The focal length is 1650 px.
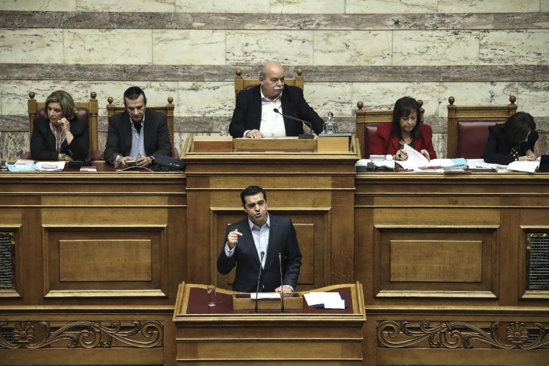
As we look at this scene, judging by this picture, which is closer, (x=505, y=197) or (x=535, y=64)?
(x=505, y=197)

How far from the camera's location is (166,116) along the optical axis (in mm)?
12211

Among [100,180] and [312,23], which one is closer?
[100,180]

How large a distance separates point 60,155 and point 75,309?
1.85m

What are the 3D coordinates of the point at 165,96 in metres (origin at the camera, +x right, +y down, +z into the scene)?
(-1.04, -0.82, 15.64)

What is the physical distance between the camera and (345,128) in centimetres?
1570

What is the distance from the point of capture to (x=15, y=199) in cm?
994

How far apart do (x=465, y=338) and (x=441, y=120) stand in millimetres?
5920

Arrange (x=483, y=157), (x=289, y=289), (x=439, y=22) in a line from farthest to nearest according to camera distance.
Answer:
(x=439, y=22) → (x=483, y=157) → (x=289, y=289)

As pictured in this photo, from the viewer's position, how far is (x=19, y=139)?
51.5 feet

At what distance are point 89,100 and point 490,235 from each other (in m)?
5.28

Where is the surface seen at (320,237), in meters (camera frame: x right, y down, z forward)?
(0.27, 0.32, 9.79)

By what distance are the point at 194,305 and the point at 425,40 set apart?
752cm

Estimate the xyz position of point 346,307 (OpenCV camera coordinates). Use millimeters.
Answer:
(366, 634, 8359)

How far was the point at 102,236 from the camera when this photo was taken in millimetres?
9953

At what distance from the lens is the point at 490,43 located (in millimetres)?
15437

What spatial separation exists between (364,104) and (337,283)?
599cm

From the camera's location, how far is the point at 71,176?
9.86 m

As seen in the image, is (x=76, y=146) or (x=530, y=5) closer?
(x=76, y=146)

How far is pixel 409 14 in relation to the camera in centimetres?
1537

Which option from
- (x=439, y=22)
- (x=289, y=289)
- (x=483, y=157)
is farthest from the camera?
(x=439, y=22)

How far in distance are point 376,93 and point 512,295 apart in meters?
5.97

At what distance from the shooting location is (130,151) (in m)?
11.6
